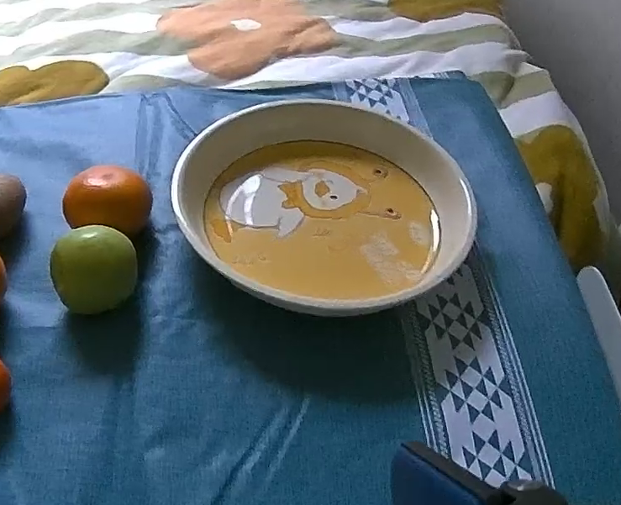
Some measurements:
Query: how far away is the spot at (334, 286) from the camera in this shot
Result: The depth is 40.1 cm.
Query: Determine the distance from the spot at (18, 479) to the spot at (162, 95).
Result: Straight line: 36.7 cm.
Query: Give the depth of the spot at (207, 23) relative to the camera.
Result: It's 101.9 cm away.
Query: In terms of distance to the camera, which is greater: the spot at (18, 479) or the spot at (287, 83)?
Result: I think the spot at (287, 83).
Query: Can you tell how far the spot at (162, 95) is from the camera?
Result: Around 54.5 cm.
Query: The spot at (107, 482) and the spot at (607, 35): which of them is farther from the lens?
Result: The spot at (607, 35).
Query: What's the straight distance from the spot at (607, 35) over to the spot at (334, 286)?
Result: Straight line: 94.4 cm.
